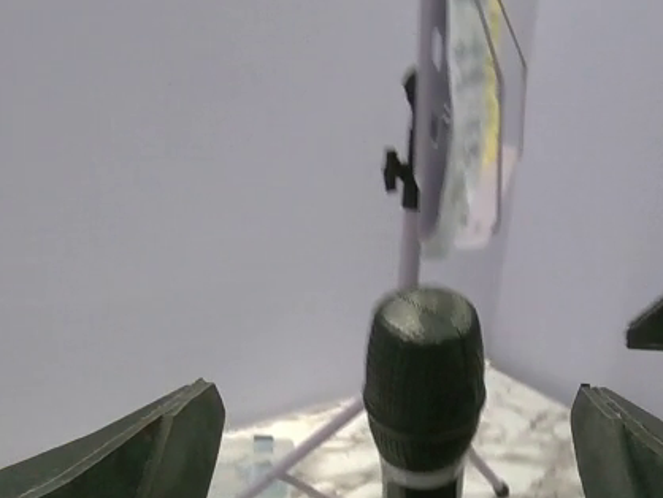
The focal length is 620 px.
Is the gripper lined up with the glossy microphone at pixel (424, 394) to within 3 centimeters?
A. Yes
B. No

B

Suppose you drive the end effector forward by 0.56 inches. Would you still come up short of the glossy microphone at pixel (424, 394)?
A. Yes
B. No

A

